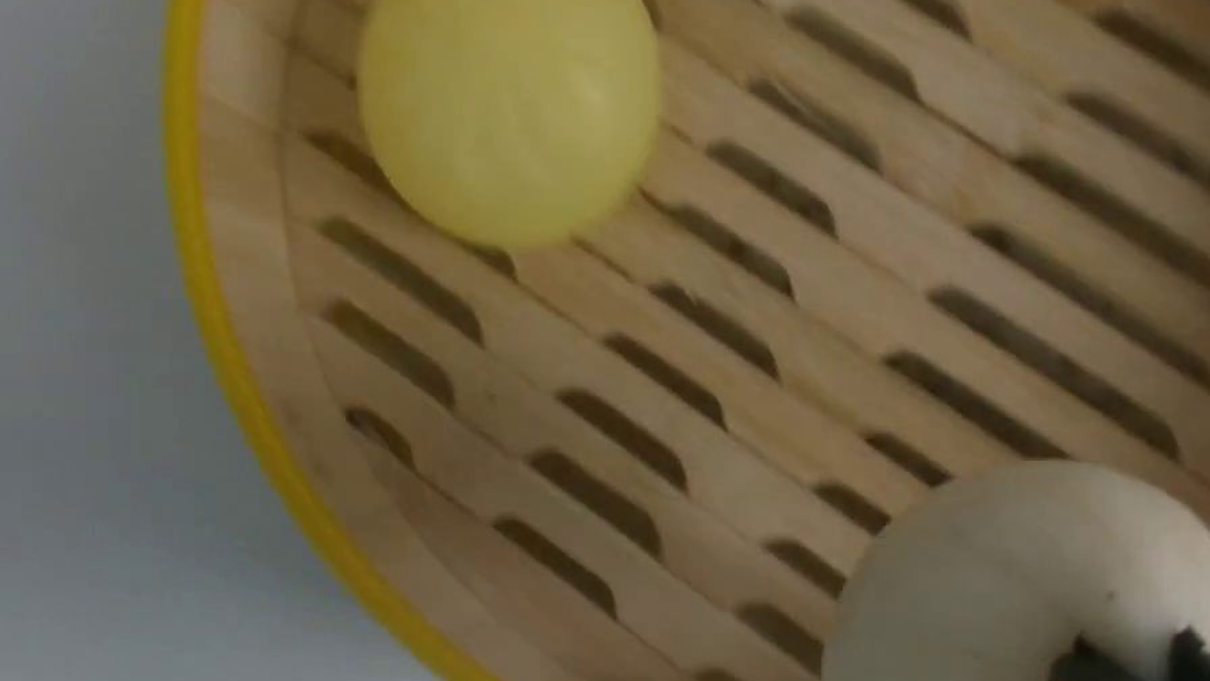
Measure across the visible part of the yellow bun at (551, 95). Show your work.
Actual size ≈ 5.8 cm
Opposite edges: (359, 95), (659, 95)
Apparent size = 659 - 359 = 300 px
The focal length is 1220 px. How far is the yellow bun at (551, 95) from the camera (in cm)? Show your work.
Depth = focal length · actual size / apparent size = 1220 · 5.8 / 300 = 23.6 cm
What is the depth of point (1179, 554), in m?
0.111
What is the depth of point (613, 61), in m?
0.228
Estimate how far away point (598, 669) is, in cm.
24.3
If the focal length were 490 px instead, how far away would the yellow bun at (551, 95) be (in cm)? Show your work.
Depth = focal length · actual size / apparent size = 490 · 5.8 / 300 = 9.5 cm
